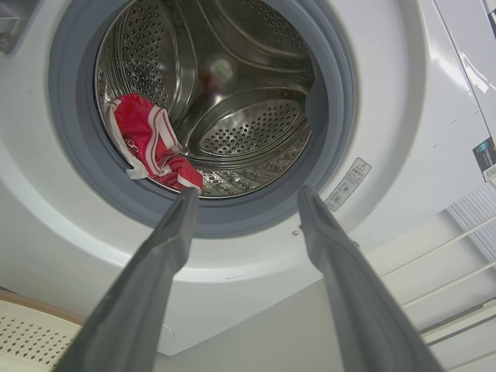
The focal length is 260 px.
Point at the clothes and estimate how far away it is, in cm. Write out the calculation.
Location: (151, 141)
Endpoints: (128, 162), (176, 136)
Span in pixels = √((176 − 128)² + (162 − 136)²) = 55 px
True span ≈ 8.8 cm
Distance = focal length × true span / span in pixels = 260 × 8.8 / 55 = 41.6 cm
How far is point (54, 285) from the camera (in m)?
0.408
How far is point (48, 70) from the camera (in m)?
0.257
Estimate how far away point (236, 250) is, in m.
0.408
